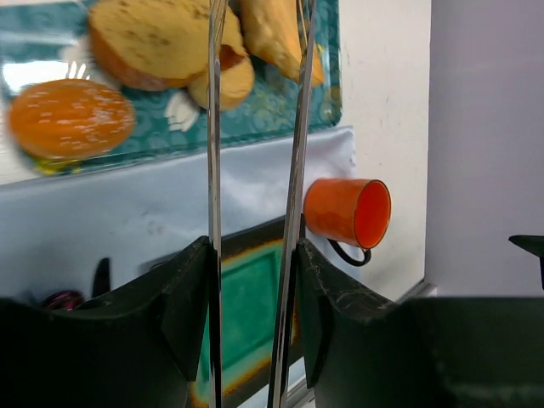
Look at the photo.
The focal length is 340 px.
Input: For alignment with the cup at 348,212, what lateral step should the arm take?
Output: 10 cm right or so.
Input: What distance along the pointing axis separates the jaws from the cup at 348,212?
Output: Approximately 17 cm.
